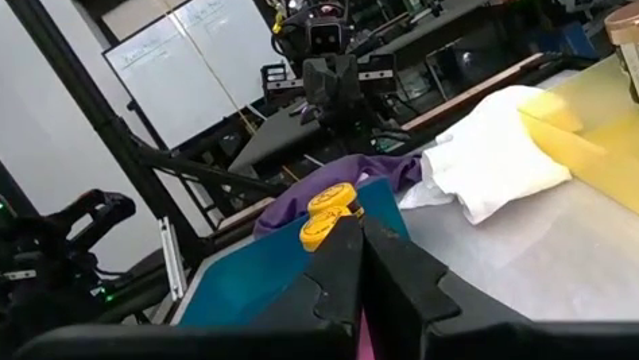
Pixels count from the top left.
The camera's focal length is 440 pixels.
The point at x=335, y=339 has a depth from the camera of 0.036 m.
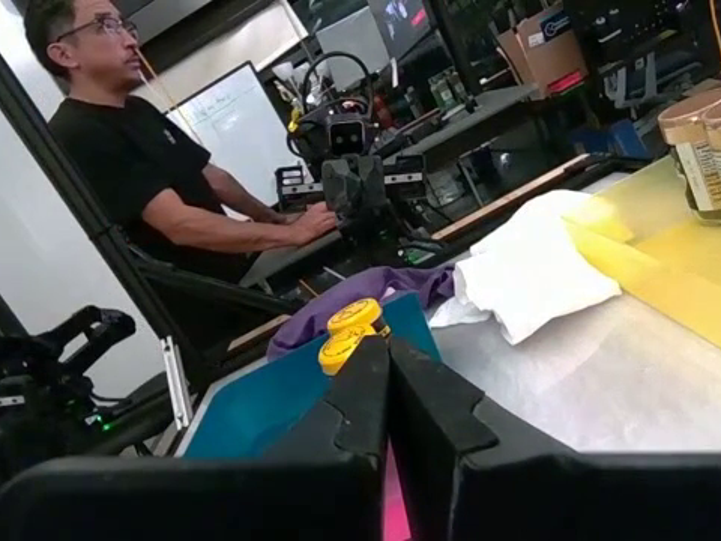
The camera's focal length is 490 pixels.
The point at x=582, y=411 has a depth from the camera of 0.353 m.
